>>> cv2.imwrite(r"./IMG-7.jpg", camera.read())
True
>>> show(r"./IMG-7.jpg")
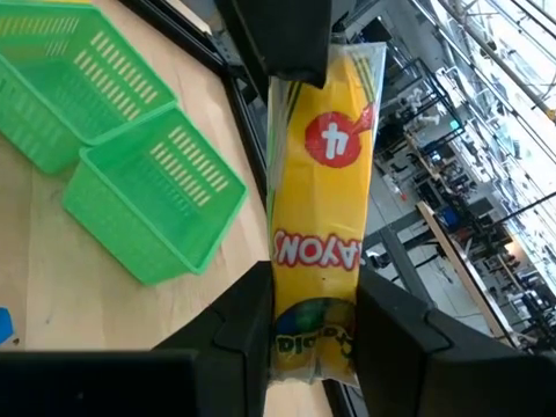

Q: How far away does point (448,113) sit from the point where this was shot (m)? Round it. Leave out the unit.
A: 4.5
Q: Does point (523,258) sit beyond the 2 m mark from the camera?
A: yes
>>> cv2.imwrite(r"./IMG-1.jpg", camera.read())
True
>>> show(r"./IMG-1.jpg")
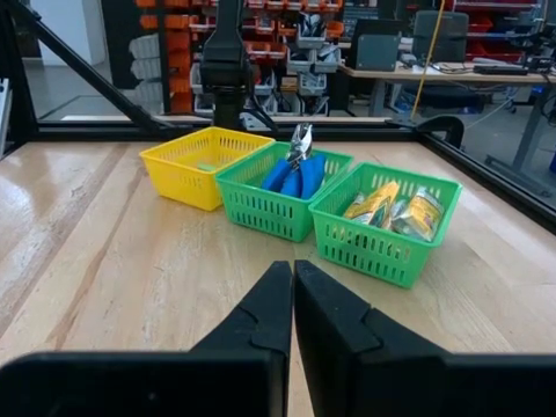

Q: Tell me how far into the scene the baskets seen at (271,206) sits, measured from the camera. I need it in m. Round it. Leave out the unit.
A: 0.4
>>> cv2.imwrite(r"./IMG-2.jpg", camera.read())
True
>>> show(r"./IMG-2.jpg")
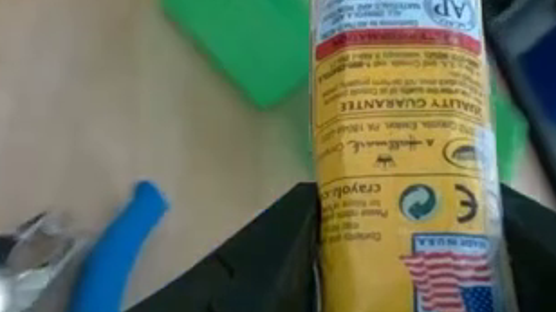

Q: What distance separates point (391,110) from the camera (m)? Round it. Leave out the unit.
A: 0.1
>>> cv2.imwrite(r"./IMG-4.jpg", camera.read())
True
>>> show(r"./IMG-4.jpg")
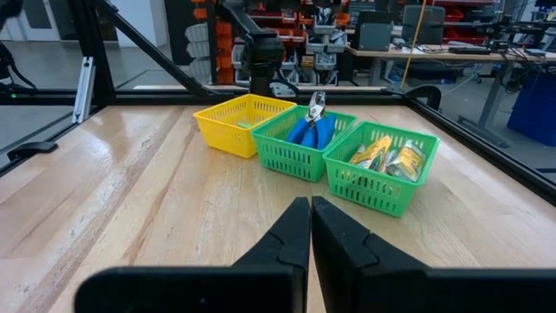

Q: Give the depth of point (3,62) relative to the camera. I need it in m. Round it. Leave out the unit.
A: 0.6
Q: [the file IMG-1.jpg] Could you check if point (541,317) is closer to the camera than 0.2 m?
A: no
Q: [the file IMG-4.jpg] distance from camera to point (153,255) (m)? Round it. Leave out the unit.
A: 0.3
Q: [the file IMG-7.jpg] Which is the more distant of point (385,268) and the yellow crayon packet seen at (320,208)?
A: point (385,268)
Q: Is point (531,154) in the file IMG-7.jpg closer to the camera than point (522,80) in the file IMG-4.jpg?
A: no
